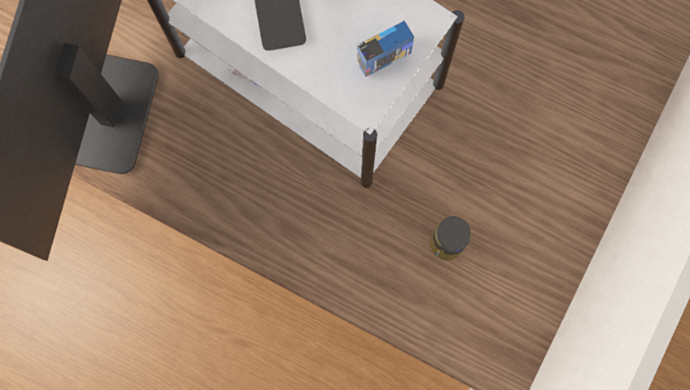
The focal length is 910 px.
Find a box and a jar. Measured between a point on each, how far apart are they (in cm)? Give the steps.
Box: pixel (385, 49), depth ≈ 131.1 cm
Jar: pixel (450, 238), depth ≈ 151.4 cm
Offset in the image plane ≈ 30.8 cm
Depth offset = 151.4 - 131.1 = 20.3 cm
Straight-line distance = √(offset in the image plane² + depth offset²) = √(30.8² + 20.3²) = 36.9 cm
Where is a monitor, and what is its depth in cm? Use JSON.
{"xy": [59, 110], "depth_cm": 147.2}
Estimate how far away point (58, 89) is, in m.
1.45
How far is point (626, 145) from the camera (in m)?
1.68
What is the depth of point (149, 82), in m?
1.70
